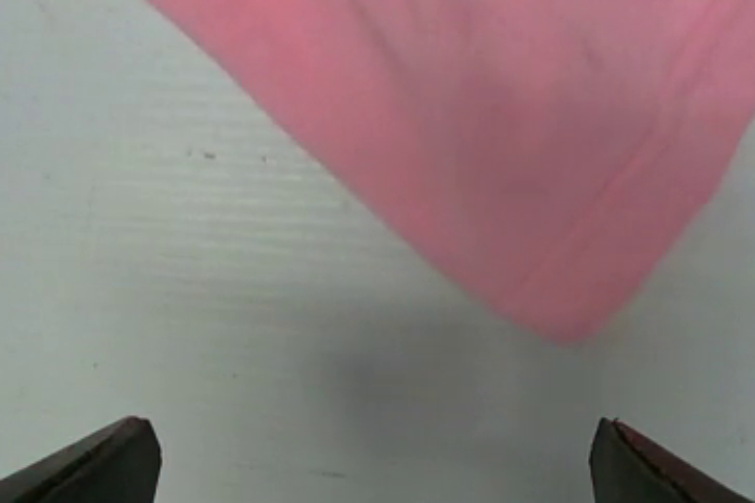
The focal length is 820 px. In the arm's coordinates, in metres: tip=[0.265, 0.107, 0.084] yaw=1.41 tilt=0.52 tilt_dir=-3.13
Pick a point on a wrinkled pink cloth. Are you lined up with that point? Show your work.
Wrinkled pink cloth: at (525, 36)
Spot straight below the gripper: (412, 313)
Error right in the image ≈ 0.025 m
Error up in the image ≈ 0.069 m
Image right, in the arm's axes = (cos(yaw), sin(yaw)) = (cos(1.41), sin(1.41)) = (0.160, 0.987)
Image up, in the arm's axes = (-sin(yaw), cos(yaw)) = (-0.987, 0.160)
Move = error right × image right + error up × image up = 0.025 × (0.160, 0.987) + 0.069 × (-0.987, 0.160) = (-0.064, 0.036) m
Target = tip + move = (0.265, 0.107) + (-0.064, 0.036) = (0.201, 0.143) m
Length of the move = √((-0.064)² + 0.036²) = 0.073 m
Lined up (within 0.02 m)? 0.073 ≥ 0.02, so no
